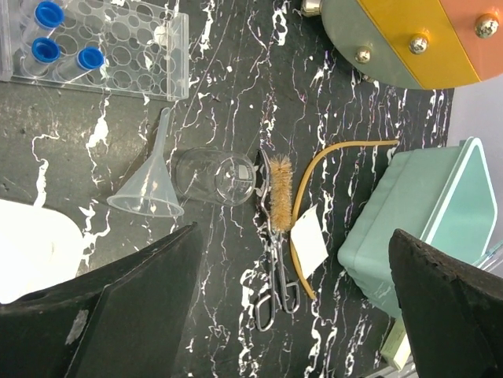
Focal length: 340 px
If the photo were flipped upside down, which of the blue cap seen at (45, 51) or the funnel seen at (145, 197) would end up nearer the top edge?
The funnel
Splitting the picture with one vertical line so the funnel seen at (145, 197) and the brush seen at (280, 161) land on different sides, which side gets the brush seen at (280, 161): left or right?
Right
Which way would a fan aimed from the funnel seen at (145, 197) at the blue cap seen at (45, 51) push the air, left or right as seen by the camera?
Left
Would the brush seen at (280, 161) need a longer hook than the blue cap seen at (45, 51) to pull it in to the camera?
Yes
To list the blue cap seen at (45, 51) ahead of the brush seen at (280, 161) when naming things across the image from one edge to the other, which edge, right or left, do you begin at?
Left
